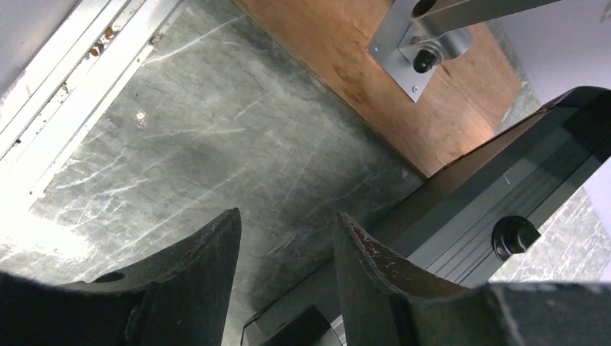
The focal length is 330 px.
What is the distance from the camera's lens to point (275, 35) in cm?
32.7

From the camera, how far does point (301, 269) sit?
400 mm

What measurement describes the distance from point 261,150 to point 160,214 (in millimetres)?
117

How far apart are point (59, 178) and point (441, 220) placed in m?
0.292

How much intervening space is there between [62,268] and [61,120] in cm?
12.7

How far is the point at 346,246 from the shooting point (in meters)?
0.108

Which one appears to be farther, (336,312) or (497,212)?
(497,212)

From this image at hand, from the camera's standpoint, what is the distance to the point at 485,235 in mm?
193

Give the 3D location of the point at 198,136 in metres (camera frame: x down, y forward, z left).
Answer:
(-0.035, 0.316, 0.102)

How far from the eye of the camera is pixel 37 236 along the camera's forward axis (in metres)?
0.267

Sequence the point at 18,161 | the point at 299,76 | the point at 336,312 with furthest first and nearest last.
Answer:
the point at 299,76 → the point at 18,161 → the point at 336,312

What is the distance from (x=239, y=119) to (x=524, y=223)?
0.252 meters

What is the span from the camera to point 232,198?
34.3 centimetres

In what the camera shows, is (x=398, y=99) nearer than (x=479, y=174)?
No

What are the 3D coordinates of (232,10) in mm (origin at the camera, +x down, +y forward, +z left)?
(-152, 312, 69)

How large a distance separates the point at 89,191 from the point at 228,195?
12.2 cm

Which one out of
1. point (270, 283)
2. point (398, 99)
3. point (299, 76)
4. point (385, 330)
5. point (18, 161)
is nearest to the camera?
point (385, 330)

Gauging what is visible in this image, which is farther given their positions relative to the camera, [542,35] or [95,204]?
[542,35]

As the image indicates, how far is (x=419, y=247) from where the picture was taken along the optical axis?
18.5 cm

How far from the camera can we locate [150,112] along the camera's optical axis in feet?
0.961

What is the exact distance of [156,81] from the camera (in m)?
0.291

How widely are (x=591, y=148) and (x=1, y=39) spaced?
39.1 cm

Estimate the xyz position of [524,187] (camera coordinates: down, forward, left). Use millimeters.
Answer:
(9, 208, -136)
